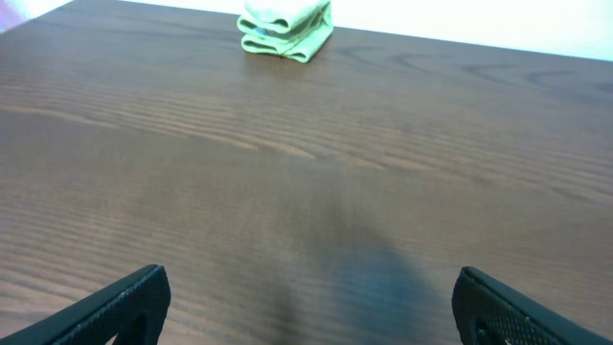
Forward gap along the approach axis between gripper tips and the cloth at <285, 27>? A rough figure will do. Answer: The cloth at <285, 27> is 41 centimeters ahead.
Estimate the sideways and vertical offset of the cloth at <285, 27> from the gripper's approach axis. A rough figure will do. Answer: To center the cloth at <285, 27> on the tool axis, the gripper moves 3 centimeters to the left and 6 centimeters up.
